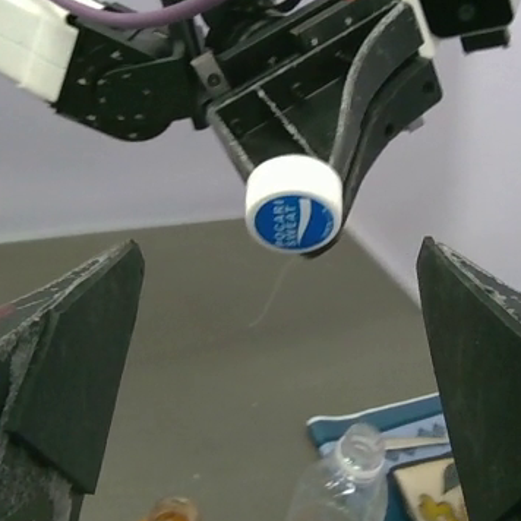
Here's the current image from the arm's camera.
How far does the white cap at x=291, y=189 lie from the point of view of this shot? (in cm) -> 17.0cm.
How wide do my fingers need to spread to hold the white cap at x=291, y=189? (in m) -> 0.029m.
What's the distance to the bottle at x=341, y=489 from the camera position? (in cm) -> 37.1cm.
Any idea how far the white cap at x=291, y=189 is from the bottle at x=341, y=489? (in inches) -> 11.2in.
